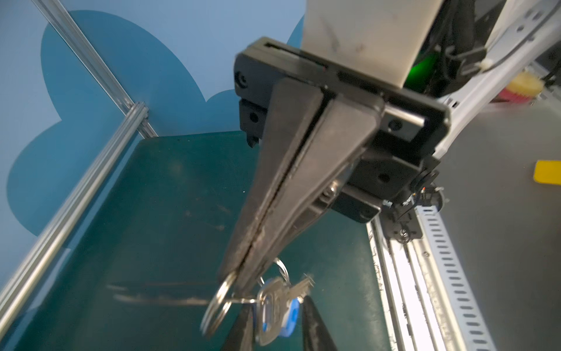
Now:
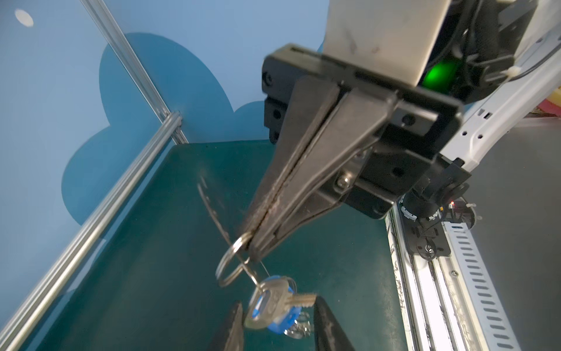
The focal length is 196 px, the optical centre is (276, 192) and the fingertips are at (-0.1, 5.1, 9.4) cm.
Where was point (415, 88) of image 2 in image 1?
[401, 90]
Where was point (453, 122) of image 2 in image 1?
[441, 128]
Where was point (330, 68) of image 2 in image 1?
[311, 69]
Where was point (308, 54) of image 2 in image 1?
[285, 50]
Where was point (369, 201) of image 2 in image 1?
[356, 207]
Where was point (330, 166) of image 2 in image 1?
[318, 186]
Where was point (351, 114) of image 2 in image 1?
[338, 125]
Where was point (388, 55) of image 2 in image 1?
[373, 55]
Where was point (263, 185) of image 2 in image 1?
[245, 214]
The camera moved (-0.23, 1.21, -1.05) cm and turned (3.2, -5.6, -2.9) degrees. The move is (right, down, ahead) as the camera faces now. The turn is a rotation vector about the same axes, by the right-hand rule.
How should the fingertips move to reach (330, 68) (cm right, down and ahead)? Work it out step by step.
Match in image 1: (311, 69)
Lens distortion: small, but non-square pixels can throw off triangulation
Depth by eye ≈ 10.3 cm
Right of the camera ≈ 2.8 cm
Down from the camera ≈ -6.1 cm
Offset = (right, down, depth) − fingertips = (2.8, -6.1, 10.3) − (-0.1, 5.1, 9.4) = (2.9, -11.2, 0.9) cm
Between the fingers? no
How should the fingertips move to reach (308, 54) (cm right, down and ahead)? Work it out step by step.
Match in image 1: (285, 50)
Lens distortion: small, but non-square pixels can throw off triangulation
Depth by eye ≈ 11.4 cm
Right of the camera ≈ 1.9 cm
Down from the camera ≈ -7.5 cm
Offset = (right, down, depth) − fingertips = (1.9, -7.5, 11.4) − (-0.1, 5.1, 9.4) = (2.0, -12.6, 2.0) cm
Between the fingers? no
